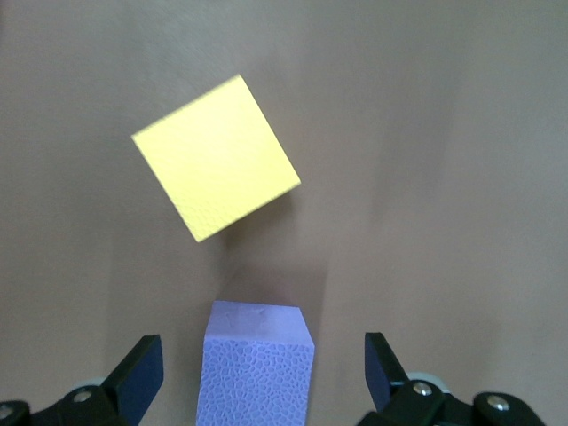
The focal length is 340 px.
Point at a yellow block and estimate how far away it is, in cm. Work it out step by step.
Position in the image: (216, 155)
Edge pixels: (186, 105), (247, 213)
Apparent span = √((247 − 186)² + (213 − 105)²) = 124 px
Real span ≈ 6.2 cm
Distance from the camera = focal length × real span ÷ apparent span = 340 × 6.2 ÷ 124 = 17.0 cm
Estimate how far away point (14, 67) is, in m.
0.210
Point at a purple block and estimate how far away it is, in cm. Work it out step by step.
Position in the image: (259, 345)
Edge pixels: (203, 362), (310, 371)
Apparent span = √((310 − 203)² + (371 − 362)²) = 107 px
Real span ≈ 5.6 cm
Distance from the camera = focal length × real span ÷ apparent span = 340 × 5.6 ÷ 107 = 17.8 cm
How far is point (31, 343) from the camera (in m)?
0.225
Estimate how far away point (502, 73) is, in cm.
24.4
